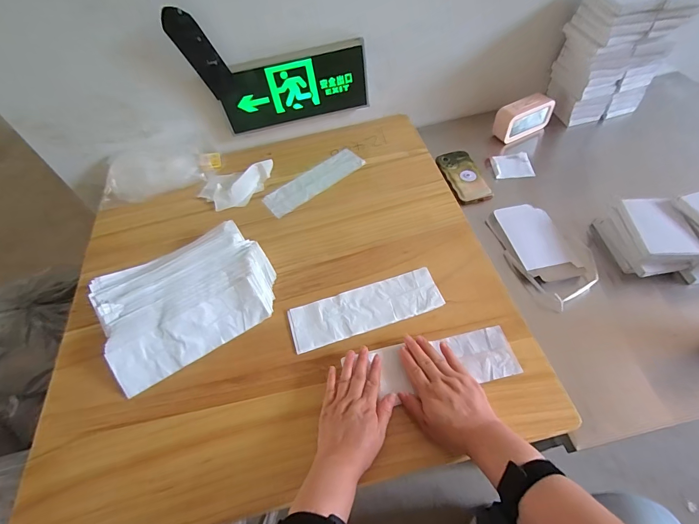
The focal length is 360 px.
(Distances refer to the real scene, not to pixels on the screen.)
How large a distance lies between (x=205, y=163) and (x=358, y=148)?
1.205ft

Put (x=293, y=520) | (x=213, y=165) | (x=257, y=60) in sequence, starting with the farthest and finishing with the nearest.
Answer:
(x=213, y=165)
(x=257, y=60)
(x=293, y=520)

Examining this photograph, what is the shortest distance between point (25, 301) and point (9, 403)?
276 millimetres

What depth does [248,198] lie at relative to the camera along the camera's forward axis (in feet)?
2.63

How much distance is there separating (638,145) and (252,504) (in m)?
1.15

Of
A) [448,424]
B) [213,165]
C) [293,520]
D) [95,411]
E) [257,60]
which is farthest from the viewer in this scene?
[213,165]

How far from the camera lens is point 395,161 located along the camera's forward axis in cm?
80.6

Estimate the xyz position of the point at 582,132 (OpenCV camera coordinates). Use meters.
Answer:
(0.626, -0.349, 0.956)

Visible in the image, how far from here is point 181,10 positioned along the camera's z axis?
64.1cm

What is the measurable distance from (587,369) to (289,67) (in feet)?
2.70

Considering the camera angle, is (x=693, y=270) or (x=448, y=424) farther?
(x=693, y=270)

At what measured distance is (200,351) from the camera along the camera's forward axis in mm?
594

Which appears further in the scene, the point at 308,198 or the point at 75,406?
the point at 308,198

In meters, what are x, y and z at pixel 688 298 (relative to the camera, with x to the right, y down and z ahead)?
(0.605, 0.065, 0.636)

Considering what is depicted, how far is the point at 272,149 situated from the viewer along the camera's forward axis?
0.90m

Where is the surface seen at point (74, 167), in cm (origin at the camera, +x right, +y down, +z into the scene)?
(-64.5, -22.1, 83.6)

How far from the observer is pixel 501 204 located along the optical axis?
1.17m

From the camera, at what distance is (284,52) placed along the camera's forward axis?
2.487 ft

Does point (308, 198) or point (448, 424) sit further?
point (308, 198)

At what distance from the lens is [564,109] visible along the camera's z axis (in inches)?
36.27

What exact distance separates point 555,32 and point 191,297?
1015mm

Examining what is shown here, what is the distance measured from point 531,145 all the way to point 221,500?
101.6cm

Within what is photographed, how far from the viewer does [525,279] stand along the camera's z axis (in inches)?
26.21
